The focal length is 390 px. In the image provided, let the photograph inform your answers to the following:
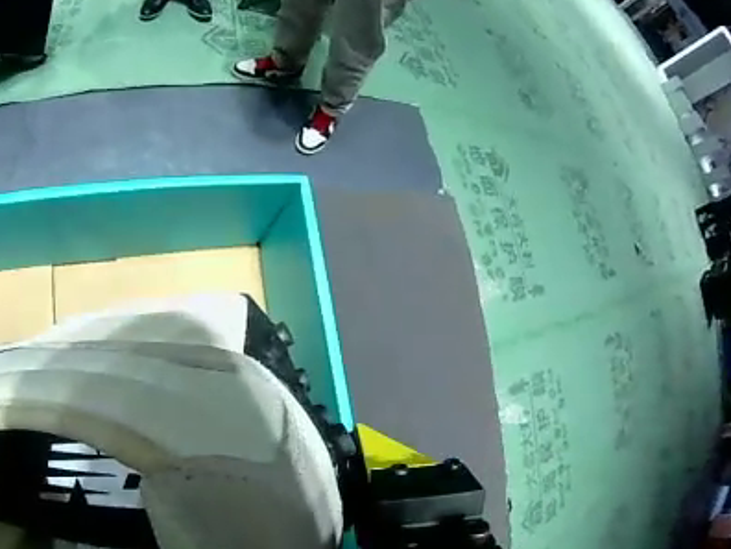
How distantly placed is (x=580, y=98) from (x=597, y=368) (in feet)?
7.609

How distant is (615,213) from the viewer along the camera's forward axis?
2.518 m

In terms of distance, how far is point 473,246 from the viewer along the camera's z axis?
1.656 metres

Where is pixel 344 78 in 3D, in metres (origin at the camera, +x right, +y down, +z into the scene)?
(-0.055, -0.623, 1.137)

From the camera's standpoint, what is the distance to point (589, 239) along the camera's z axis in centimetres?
219.1

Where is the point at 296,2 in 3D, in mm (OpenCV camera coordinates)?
(-189, -847, 991)

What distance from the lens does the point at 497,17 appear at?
101.13 inches

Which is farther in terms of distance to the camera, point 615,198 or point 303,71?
point 615,198

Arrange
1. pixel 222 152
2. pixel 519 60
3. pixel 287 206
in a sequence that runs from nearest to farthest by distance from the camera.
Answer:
pixel 287 206 < pixel 222 152 < pixel 519 60

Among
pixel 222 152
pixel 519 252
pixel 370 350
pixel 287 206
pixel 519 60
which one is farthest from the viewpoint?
pixel 519 60

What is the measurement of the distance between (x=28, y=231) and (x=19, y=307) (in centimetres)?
10.0

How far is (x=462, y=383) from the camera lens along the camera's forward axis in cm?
47.0

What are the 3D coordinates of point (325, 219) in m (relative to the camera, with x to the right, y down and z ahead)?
(-0.044, -0.063, 0.438)

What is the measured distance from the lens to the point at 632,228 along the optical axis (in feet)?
8.671

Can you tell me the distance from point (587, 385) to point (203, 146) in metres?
2.168

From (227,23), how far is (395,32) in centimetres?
92.5

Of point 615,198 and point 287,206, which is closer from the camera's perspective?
point 287,206

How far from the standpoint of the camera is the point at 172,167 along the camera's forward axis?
1146 mm

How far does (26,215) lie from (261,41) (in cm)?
160.2

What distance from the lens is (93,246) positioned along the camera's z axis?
0.271 m

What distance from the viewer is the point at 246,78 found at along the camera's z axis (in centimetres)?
133.9

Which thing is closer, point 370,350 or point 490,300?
point 370,350

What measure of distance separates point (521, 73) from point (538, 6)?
1.863 meters
